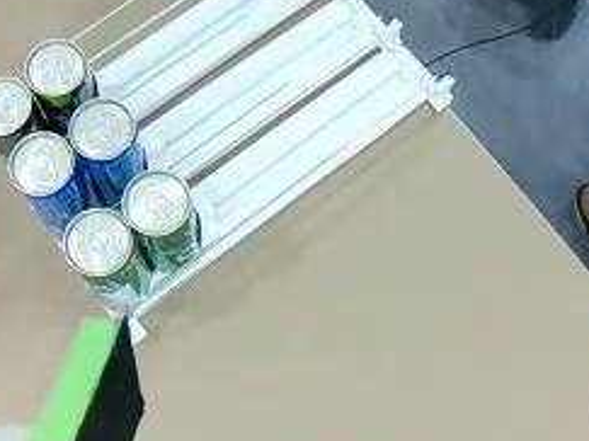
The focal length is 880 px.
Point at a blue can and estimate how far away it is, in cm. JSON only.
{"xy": [110, 153], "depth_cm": 70.1}
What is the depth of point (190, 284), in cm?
77.6
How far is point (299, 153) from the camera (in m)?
0.816
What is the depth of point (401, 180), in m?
0.803
